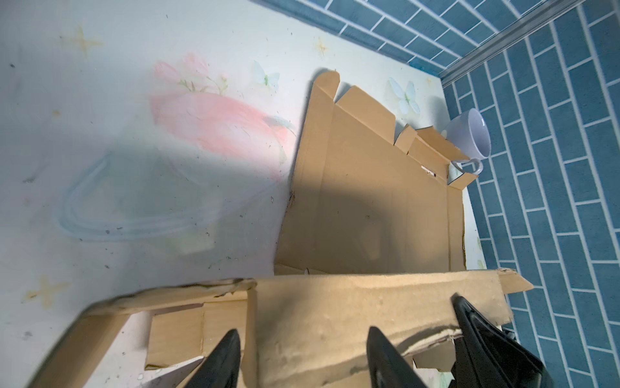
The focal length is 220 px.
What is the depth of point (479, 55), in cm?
60.3
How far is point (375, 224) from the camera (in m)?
0.386
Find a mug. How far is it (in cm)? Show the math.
Location: (466, 130)
Edges: (462, 113), (476, 174)
Size in pixels = sqrt((476 - 462)^2 + (174 - 113)^2) = 63 px
Real size: about 13.9 cm
Depth = focal length * real size / size in pixels = 220 * 13.9 / 63 = 48.5 cm
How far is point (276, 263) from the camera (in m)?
0.278
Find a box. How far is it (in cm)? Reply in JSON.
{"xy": [302, 319], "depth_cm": 10.8}
